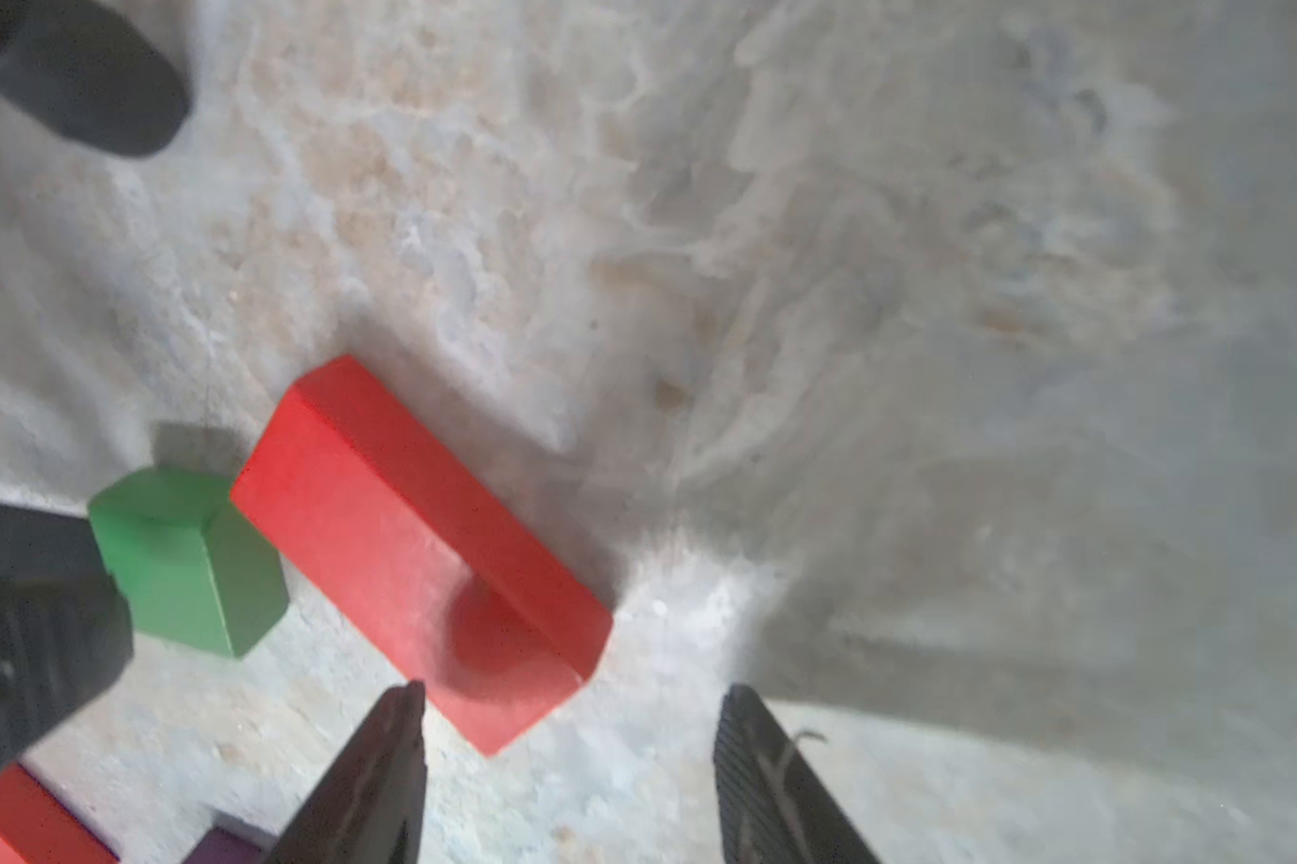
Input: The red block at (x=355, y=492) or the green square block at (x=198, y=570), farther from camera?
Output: green square block
